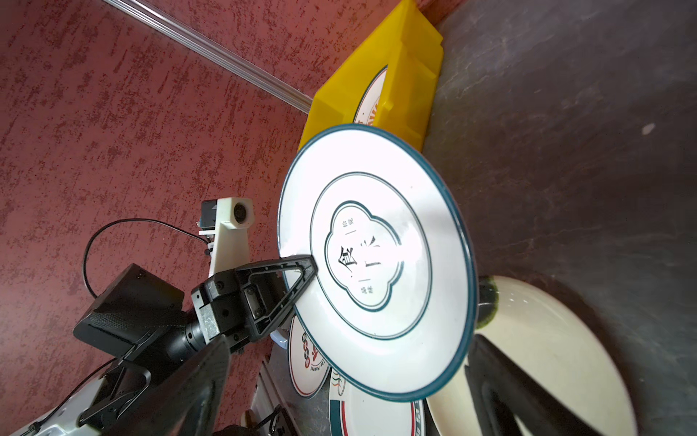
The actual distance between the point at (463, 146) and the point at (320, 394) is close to 434mm.
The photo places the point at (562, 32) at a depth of 249mm.
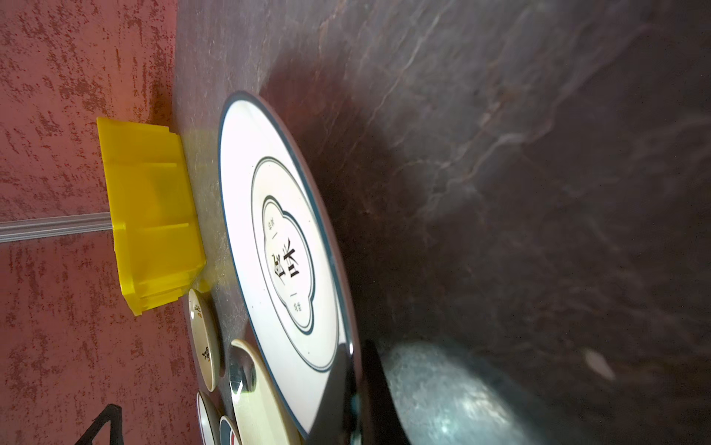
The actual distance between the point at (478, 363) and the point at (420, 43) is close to 100mm.
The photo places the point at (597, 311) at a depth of 58mm.
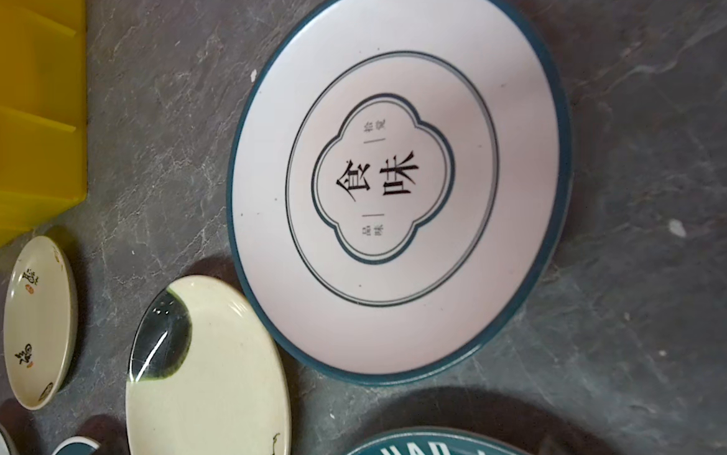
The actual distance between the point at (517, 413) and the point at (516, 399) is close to 5mm.
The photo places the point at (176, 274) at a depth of 295mm.
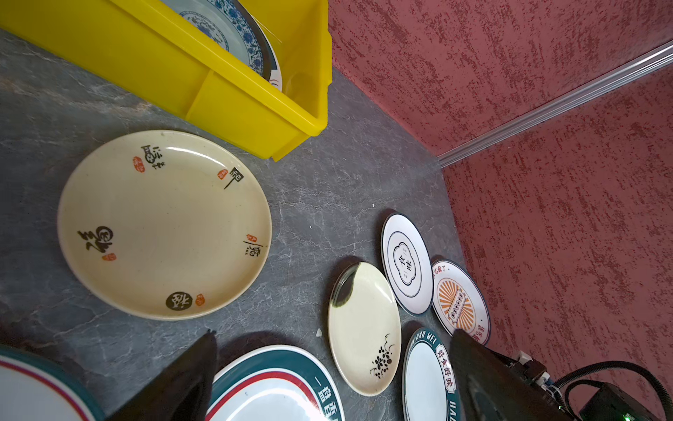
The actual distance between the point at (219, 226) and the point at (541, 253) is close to 823mm.
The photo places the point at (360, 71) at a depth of 559mm.
